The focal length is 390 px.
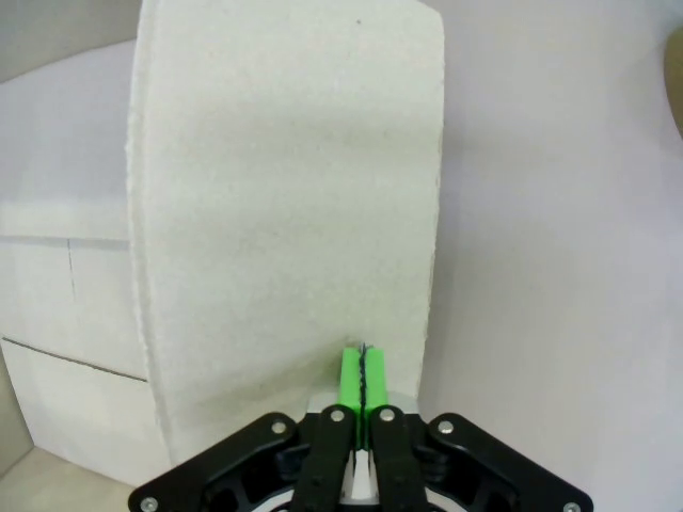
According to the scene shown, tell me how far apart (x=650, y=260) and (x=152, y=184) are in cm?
26.7

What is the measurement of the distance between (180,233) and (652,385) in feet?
1.022

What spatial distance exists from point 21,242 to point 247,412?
233mm

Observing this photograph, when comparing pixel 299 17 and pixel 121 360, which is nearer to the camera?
pixel 299 17

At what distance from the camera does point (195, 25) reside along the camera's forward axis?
9.3cm

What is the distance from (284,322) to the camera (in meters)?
0.131

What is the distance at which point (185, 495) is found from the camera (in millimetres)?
70

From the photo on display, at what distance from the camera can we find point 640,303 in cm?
19.3

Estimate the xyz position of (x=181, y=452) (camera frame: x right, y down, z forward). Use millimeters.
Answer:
(-61, 72, 124)

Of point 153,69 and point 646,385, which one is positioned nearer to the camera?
point 153,69

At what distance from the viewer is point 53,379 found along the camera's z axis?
9.38 inches

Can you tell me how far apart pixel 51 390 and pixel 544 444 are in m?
0.388

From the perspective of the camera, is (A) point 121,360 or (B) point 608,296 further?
(A) point 121,360

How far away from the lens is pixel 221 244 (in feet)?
0.376

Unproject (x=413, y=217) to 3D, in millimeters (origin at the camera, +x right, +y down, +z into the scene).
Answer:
(27, -18, 143)

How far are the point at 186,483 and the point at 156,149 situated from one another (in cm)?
9.0

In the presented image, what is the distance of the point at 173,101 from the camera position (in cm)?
9.7

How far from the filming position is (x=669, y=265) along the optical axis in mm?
186

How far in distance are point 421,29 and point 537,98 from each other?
3.43 inches

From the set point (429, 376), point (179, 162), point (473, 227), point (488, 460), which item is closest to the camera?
point (488, 460)

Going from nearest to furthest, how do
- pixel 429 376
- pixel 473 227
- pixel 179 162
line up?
pixel 179 162 < pixel 473 227 < pixel 429 376

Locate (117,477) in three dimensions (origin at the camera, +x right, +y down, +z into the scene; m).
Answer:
(-0.198, 0.188, 0.257)

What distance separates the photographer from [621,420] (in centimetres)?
21.3
